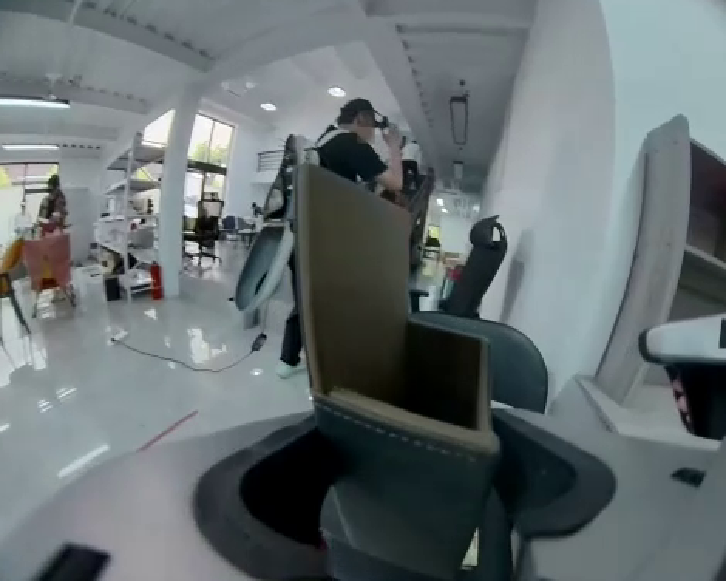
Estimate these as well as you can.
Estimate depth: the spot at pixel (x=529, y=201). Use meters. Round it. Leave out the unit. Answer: 0.94
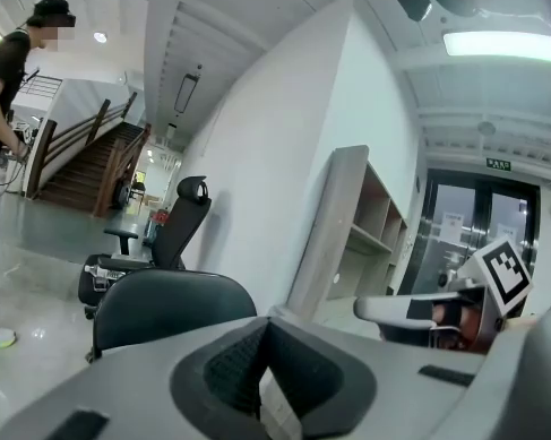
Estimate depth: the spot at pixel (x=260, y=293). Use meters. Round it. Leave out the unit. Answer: 0.57
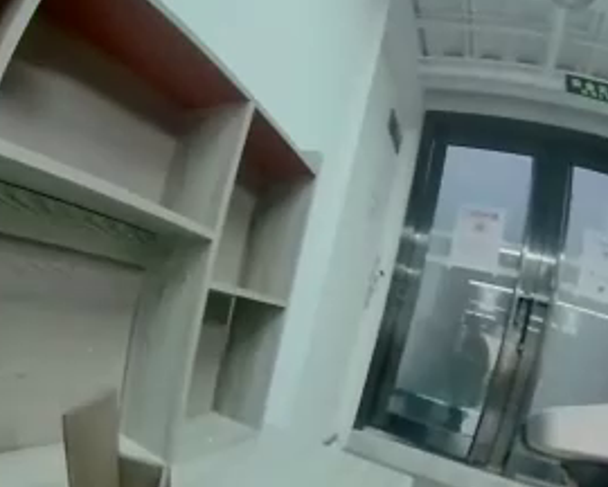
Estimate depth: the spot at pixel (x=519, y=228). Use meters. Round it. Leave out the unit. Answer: 2.07
